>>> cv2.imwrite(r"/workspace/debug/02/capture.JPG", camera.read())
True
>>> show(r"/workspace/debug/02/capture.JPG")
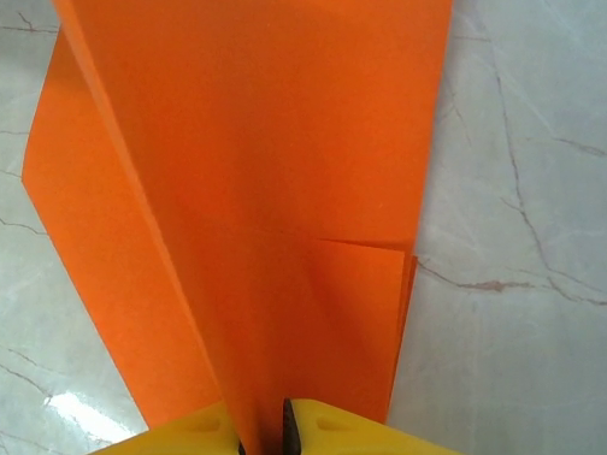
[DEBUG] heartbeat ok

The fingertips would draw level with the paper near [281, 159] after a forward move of 0.028m.
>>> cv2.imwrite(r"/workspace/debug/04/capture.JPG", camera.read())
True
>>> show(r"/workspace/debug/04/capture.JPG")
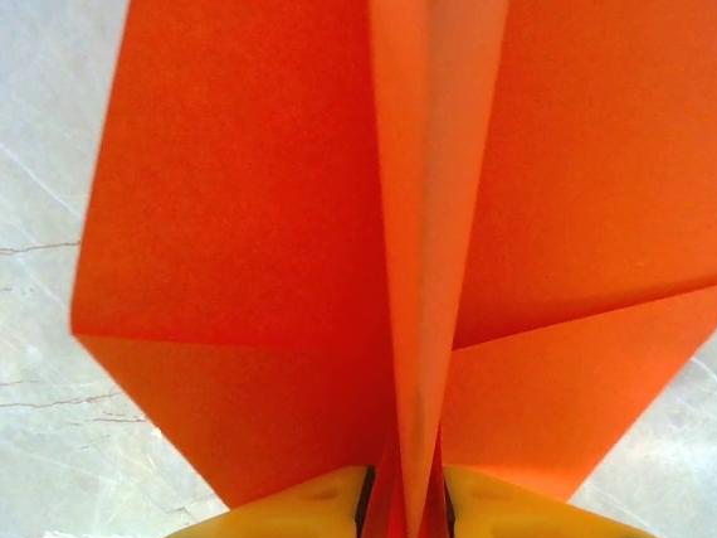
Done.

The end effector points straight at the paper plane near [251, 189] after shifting 0.026m left and 0.053m up.
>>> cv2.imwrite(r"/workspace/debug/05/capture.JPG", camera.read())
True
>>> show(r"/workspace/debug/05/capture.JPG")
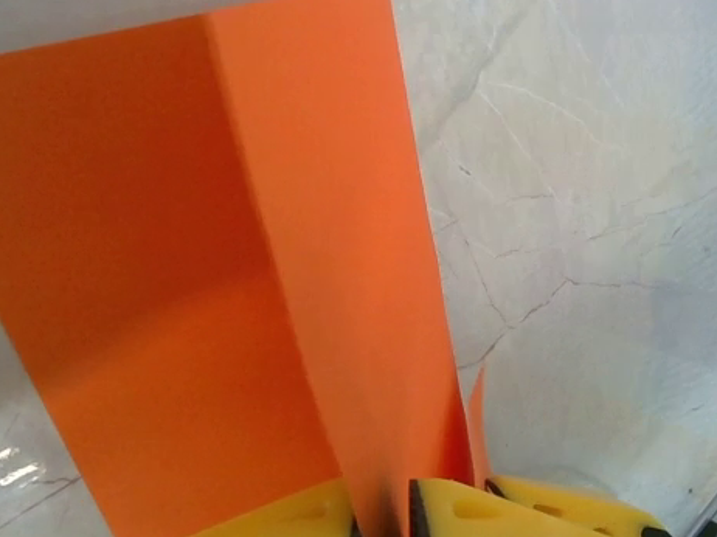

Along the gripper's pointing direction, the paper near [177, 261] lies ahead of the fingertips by 0.029m.
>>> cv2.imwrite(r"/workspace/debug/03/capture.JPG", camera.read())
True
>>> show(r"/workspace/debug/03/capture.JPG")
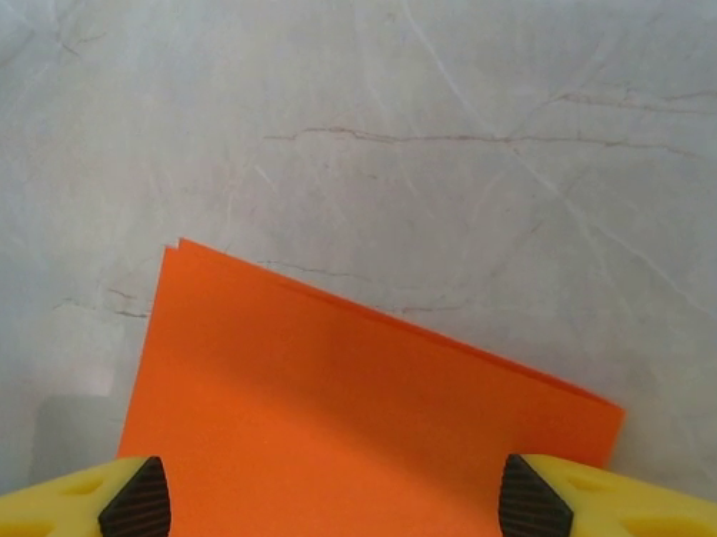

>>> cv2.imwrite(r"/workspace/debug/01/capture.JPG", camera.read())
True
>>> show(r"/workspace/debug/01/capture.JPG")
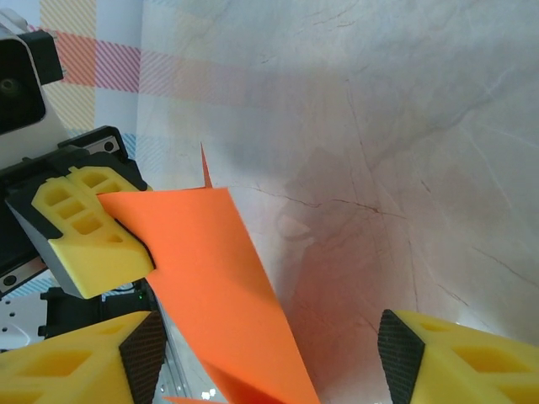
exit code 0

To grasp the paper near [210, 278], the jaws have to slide left.
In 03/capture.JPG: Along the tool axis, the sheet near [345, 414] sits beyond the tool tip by 0.018m.
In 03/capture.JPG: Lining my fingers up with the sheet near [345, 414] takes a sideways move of 0.003m right.
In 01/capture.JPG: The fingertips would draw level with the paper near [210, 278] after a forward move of 0.025m.
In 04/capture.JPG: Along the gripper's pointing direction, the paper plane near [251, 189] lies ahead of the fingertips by 0.015m.
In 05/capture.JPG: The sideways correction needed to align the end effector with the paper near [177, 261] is 0.037m left.
